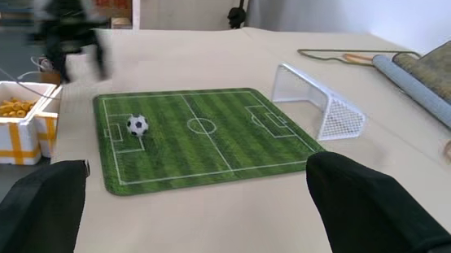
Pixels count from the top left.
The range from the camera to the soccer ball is 34 cm.
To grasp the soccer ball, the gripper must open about 2 cm.
